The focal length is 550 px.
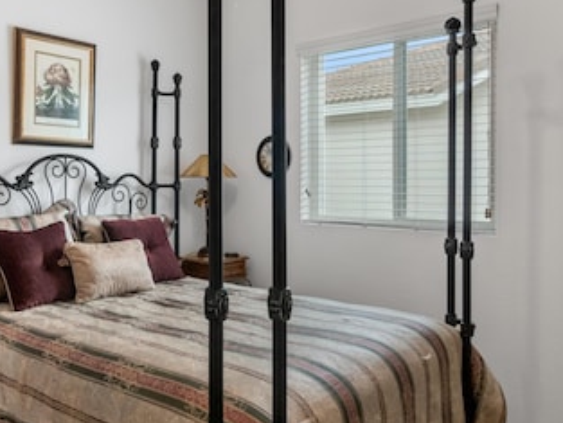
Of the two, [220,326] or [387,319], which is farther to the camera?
[387,319]

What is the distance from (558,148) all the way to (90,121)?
2.56 m

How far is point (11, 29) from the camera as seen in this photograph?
2848 millimetres

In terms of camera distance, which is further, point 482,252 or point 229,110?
point 229,110

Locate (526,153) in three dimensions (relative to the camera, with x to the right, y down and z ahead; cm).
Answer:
(120, -29, 287)

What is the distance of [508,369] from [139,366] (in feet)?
6.71

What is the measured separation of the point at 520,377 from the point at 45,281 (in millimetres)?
2367

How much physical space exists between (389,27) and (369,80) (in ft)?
1.07

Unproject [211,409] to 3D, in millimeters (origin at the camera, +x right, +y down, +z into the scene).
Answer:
(-171, 463, 1314)

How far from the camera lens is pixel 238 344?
1.92 metres

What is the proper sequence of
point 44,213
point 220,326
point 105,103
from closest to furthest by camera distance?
point 220,326 < point 44,213 < point 105,103

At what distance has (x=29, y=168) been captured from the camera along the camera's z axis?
2.95 metres

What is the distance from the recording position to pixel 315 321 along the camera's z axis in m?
2.24

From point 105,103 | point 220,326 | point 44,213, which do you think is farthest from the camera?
point 105,103

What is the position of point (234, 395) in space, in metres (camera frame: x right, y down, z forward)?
(-0.13, 0.49, 1.52)

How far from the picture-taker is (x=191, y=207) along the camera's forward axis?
13.1ft

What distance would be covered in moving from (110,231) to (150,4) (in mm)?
1705

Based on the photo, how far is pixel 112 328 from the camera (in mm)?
2089

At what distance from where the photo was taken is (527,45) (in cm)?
284

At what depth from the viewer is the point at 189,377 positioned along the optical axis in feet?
5.28

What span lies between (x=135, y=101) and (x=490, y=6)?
2182mm

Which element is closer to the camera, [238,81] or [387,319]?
[387,319]

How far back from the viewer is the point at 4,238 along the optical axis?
94.4 inches
